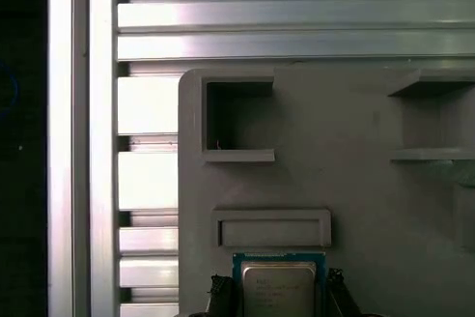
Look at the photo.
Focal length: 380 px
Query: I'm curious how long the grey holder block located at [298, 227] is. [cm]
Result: 5.7 cm
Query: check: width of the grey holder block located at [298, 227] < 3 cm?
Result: yes
